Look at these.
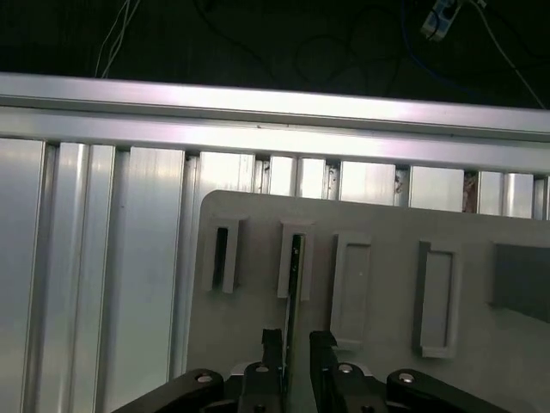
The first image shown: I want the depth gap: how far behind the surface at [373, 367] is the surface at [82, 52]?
My estimate is 33.9 inches.
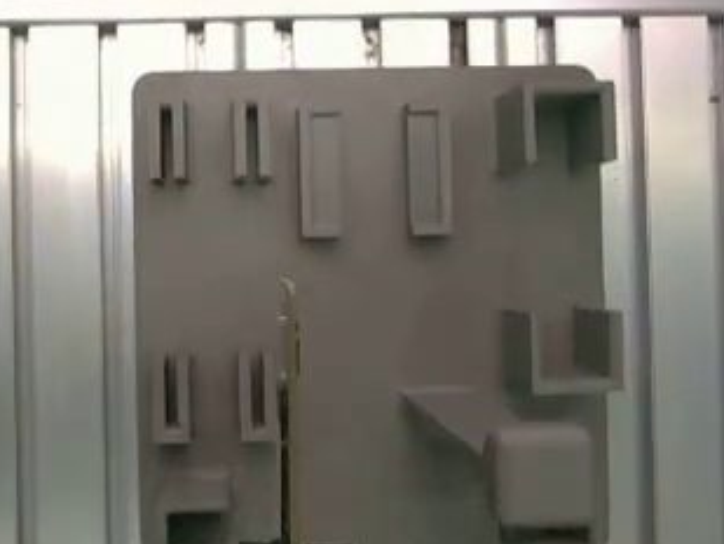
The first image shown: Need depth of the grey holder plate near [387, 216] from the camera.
Estimated at 7.3 inches.
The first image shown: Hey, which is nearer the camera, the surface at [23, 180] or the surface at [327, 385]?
The surface at [327, 385] is the nearer one.
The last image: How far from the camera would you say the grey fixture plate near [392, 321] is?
Maybe 16.4 inches.
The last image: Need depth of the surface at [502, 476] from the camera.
Around 11.1 inches.
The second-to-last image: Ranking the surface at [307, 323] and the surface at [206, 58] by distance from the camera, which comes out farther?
The surface at [206, 58] is further away.
